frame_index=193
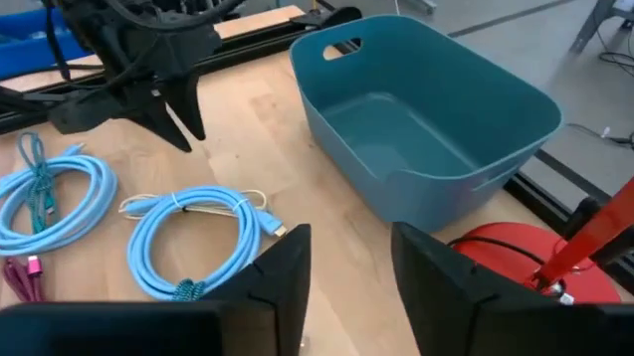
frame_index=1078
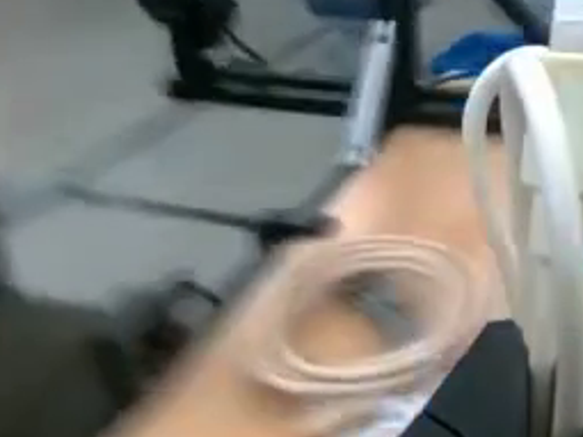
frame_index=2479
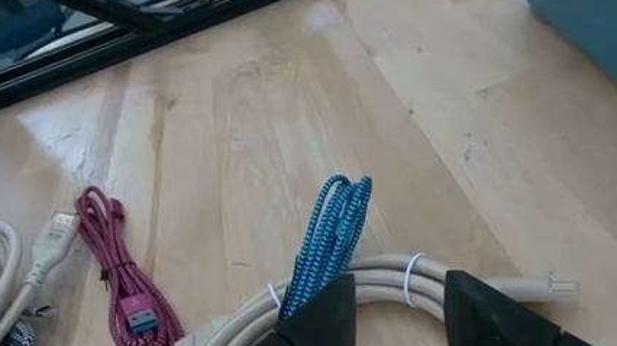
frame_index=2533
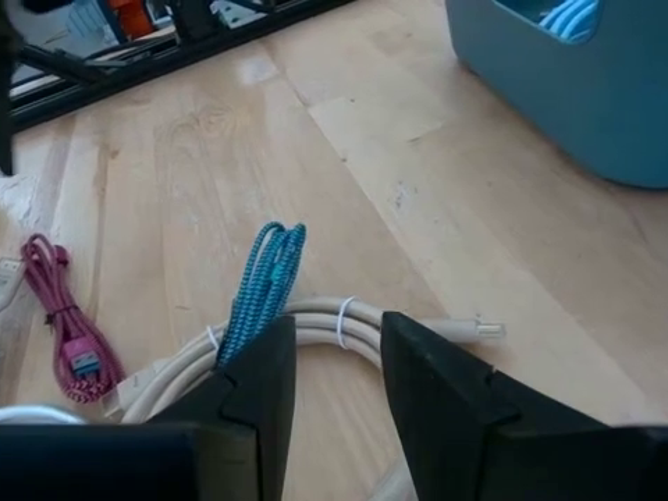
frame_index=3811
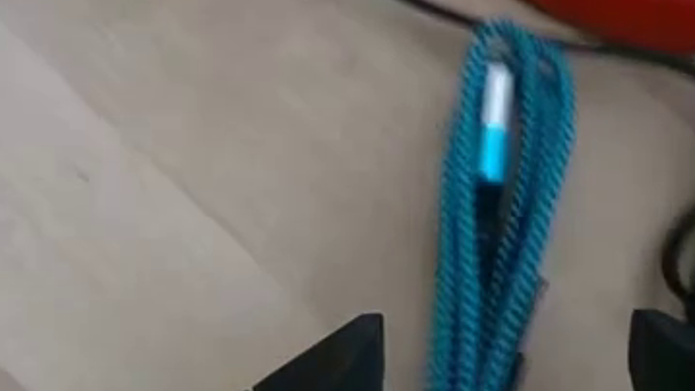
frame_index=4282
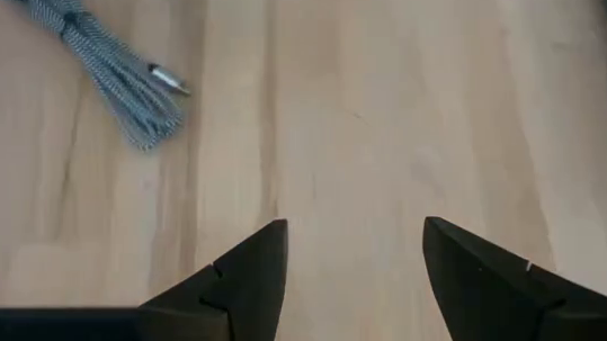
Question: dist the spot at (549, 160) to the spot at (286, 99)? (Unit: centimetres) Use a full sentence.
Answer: The distance of the spot at (549, 160) from the spot at (286, 99) is about 18.8 cm.

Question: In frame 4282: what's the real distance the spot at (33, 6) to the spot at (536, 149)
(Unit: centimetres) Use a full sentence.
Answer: The spot at (33, 6) and the spot at (536, 149) sit about 34.0 cm from each other.

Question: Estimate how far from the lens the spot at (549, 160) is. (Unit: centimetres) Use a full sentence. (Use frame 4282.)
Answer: The camera sees the spot at (549, 160) at a depth of 24.7 cm.

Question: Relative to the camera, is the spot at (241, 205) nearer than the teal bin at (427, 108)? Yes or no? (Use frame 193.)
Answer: Yes.

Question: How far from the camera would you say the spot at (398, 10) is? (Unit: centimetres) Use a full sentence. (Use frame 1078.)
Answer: From where the picture was taken, the spot at (398, 10) is about 72.8 cm away.

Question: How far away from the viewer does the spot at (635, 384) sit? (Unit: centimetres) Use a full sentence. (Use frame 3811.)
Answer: From the lens, the spot at (635, 384) is about 9.5 cm away.

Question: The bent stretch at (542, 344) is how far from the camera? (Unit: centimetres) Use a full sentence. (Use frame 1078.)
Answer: From the lens, the bent stretch at (542, 344) is about 8.0 cm away.

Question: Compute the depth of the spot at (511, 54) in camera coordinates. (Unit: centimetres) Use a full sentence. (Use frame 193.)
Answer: In camera coordinates, the spot at (511, 54) has a depth of 226.9 cm.

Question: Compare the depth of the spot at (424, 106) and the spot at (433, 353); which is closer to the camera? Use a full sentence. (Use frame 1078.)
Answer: Between the spot at (424, 106) and the spot at (433, 353), the one more in the foreground is the spot at (433, 353).

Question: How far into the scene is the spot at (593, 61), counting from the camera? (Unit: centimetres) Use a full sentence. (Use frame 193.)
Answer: Seen from the camera, the spot at (593, 61) lies at a depth of 214.8 cm.

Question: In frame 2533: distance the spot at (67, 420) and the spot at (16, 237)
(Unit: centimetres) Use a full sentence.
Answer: The distance from the spot at (67, 420) to the spot at (16, 237) is 22.3 cm.

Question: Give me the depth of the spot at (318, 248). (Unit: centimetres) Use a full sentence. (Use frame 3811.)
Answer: The distance between the lens and the spot at (318, 248) is 12.9 cm.

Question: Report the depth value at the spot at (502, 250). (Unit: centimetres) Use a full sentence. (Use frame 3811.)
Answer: The spot at (502, 250) is at a depth of 11.7 cm.

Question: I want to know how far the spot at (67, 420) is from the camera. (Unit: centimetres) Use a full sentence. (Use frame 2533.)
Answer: The spot at (67, 420) sits 20.7 cm from the camera.

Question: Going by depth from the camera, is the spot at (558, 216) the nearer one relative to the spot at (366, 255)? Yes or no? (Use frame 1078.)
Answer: Yes.

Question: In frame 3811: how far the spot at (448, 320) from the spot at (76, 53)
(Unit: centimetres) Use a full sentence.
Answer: The segment joining the spot at (448, 320) and the spot at (76, 53) has a length of 9.1 cm.

